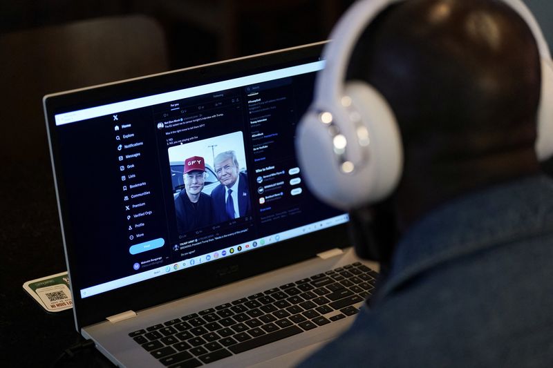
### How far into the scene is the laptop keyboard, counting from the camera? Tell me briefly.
Looks like 138 cm.

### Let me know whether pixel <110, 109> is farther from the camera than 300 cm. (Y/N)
N

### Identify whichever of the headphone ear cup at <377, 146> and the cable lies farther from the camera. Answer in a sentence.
I think the cable.

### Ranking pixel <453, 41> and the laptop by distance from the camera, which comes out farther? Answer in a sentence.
The laptop is further away.

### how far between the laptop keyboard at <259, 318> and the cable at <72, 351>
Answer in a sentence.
The distance is about 20 cm.

